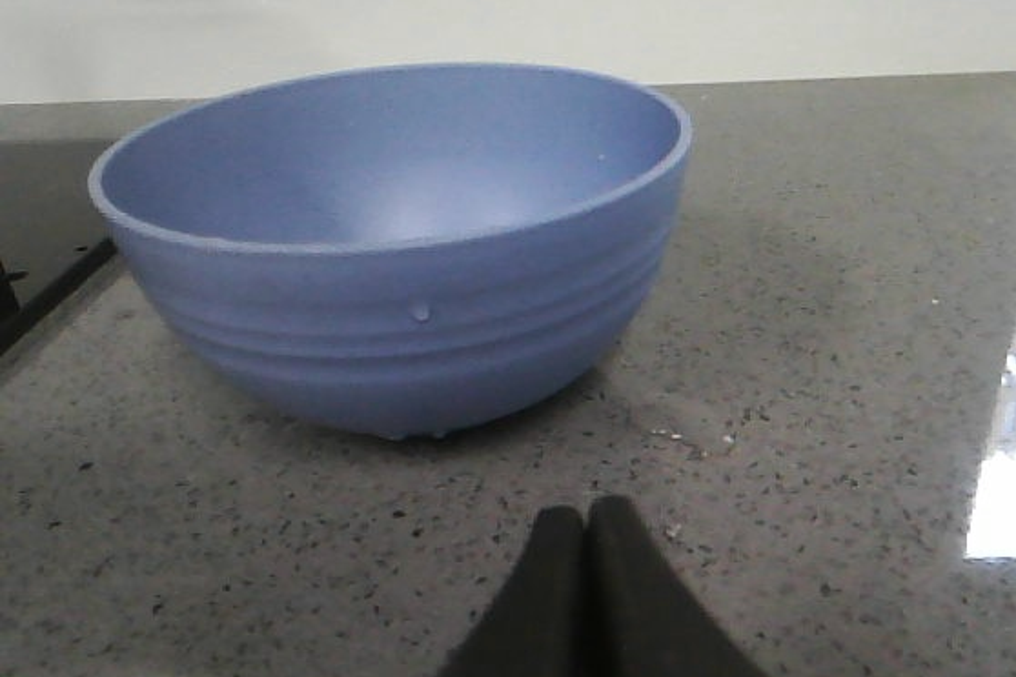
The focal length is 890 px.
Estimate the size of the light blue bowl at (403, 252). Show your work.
Real span ≈ 12.0 cm
Edge pixels: (136, 275), (671, 226)
Span in the image = √((671 − 136)² + (275 − 226)²) = 537 px
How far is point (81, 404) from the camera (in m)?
0.264
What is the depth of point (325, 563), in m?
0.203
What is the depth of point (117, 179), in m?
0.224
